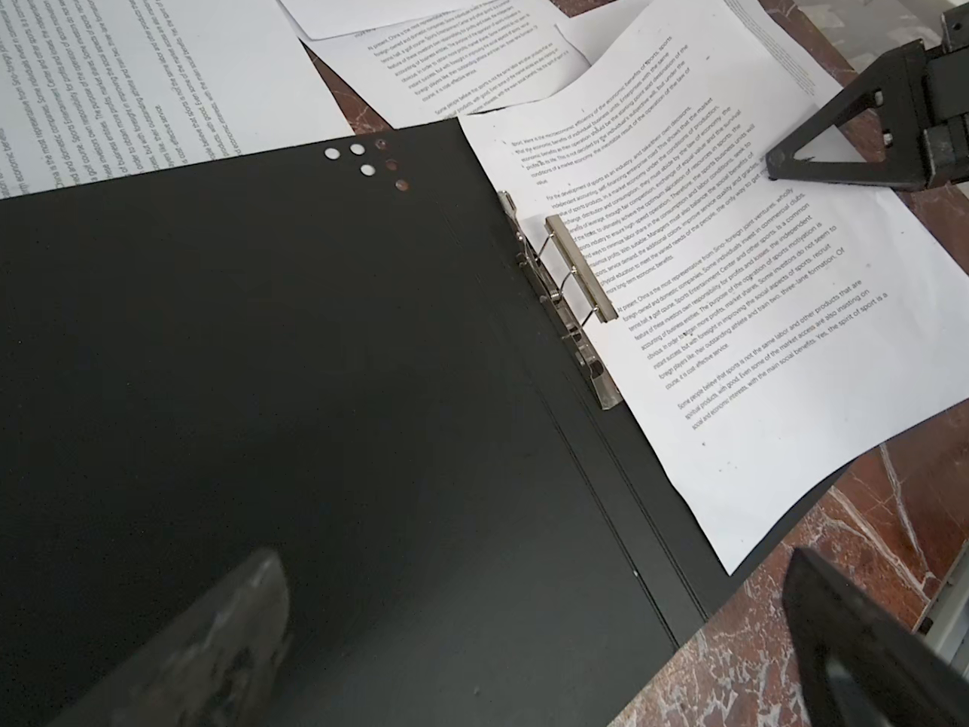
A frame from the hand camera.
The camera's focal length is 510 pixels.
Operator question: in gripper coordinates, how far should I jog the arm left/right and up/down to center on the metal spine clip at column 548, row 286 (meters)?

Right 0.012 meters / down 0.043 meters.

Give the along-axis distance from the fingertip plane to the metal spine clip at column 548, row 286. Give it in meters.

0.203 meters.

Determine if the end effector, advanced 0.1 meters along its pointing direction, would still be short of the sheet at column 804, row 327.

Yes.

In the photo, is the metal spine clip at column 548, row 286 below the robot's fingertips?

No.

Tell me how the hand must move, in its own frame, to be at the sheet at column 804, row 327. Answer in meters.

Right 0.176 meters / down 0.077 meters / forward 0.216 meters.

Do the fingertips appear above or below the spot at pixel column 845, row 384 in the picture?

Below.

